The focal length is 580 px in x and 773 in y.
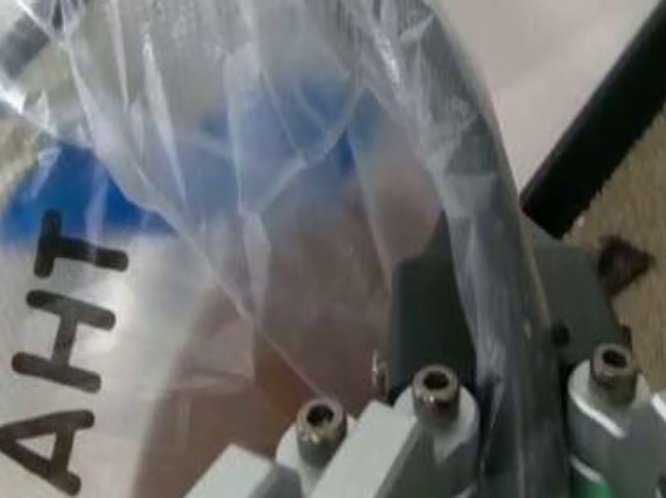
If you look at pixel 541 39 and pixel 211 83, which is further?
pixel 541 39

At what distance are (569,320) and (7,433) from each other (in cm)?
19.2

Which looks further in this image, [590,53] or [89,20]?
[590,53]

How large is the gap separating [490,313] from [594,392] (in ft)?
0.064

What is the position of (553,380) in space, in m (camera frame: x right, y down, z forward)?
(0.038, 0.017, 0.094)

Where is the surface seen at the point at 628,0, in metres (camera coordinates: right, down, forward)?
(0.185, -0.117, 0.336)

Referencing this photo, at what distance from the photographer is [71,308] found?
214 mm

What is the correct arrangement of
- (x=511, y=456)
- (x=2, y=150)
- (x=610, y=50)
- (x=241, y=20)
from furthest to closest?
1. (x=610, y=50)
2. (x=2, y=150)
3. (x=241, y=20)
4. (x=511, y=456)

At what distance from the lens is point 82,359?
216 millimetres

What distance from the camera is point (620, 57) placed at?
0.357m

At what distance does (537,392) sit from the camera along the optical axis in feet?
0.305

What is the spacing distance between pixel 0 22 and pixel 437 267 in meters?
0.134

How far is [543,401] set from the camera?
0.304ft

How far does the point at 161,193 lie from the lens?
0.178 m

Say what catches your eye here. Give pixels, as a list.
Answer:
- thin see-through blue-banded garbage bag (191, 211)

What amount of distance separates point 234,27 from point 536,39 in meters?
0.260

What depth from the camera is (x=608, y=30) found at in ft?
1.134

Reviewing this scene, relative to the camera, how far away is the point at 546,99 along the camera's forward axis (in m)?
0.377
